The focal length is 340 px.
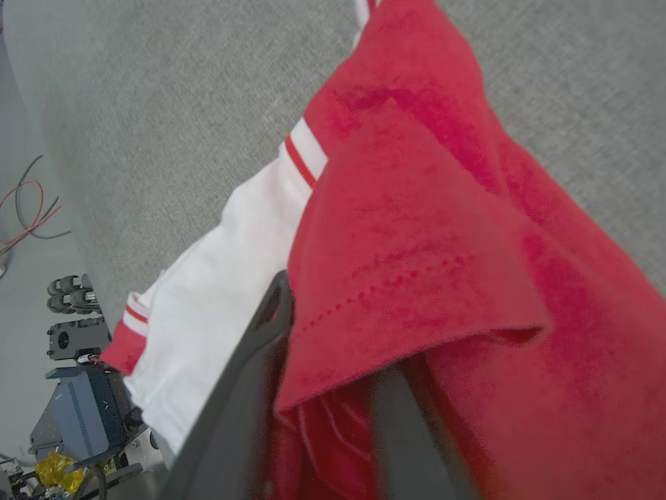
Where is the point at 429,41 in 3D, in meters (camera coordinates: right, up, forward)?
(0.023, 0.050, 0.082)

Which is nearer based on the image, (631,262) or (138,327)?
(631,262)

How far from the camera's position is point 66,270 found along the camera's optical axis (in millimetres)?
778

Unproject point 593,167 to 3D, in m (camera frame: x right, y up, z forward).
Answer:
(0.071, 0.023, 0.097)

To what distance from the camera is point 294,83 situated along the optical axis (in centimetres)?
13.5

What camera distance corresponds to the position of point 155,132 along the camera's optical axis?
0.552ft

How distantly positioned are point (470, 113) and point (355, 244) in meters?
0.046

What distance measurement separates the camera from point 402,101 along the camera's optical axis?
0.085 metres

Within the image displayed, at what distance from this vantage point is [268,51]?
0.142 metres

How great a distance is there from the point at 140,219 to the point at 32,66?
19.5cm

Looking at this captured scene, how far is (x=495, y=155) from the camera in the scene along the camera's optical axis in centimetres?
8.9

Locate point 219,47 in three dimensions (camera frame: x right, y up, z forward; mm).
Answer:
(-53, 95, 153)

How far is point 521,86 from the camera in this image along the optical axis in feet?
0.346

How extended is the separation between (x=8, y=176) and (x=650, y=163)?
1384mm

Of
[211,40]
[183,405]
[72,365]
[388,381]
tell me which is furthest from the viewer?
[72,365]

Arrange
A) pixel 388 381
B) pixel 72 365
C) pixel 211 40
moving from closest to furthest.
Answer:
pixel 388 381
pixel 211 40
pixel 72 365

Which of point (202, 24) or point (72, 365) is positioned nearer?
point (202, 24)

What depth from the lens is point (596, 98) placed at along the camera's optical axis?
99 mm

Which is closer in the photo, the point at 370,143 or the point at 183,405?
the point at 370,143

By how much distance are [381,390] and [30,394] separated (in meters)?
1.083

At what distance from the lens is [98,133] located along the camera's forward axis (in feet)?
0.631

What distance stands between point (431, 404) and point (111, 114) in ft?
0.722

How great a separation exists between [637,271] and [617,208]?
0.017 metres
